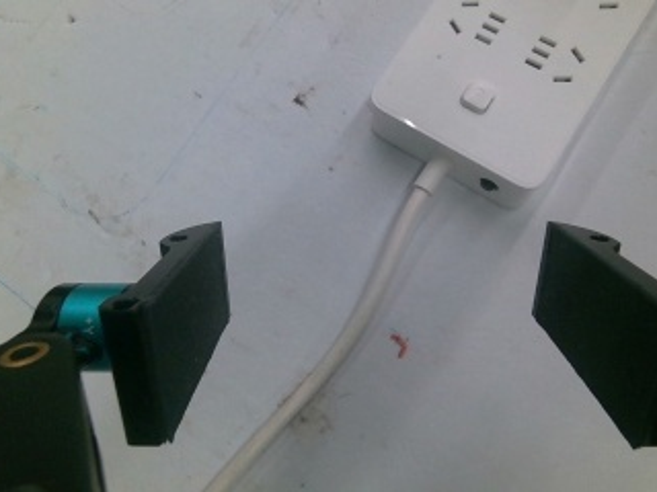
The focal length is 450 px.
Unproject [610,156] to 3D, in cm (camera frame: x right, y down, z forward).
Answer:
(13.5, -4.3, 20.7)

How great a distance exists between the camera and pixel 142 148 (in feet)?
0.800

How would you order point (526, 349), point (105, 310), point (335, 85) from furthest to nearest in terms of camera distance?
point (335, 85) > point (526, 349) > point (105, 310)

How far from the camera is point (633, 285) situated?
77 millimetres

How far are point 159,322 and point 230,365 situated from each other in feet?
0.474

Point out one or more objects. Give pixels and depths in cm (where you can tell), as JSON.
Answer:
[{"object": "white cord", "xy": [360, 316]}, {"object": "strip", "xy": [512, 93], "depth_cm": 19.1}]

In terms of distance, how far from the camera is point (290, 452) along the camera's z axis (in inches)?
7.92

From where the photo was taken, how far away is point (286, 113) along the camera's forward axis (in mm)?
236

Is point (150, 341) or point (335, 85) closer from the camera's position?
point (150, 341)

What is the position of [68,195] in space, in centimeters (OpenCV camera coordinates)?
(-14.1, -2.7, 24.5)

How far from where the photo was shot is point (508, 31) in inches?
7.78

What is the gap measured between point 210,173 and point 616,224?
20.0 centimetres

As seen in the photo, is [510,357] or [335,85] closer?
[510,357]

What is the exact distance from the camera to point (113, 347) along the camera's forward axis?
74mm

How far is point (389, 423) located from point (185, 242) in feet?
0.463

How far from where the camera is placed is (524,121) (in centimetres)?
18.7

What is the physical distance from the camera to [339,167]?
0.740 feet

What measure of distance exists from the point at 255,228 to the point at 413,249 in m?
0.079
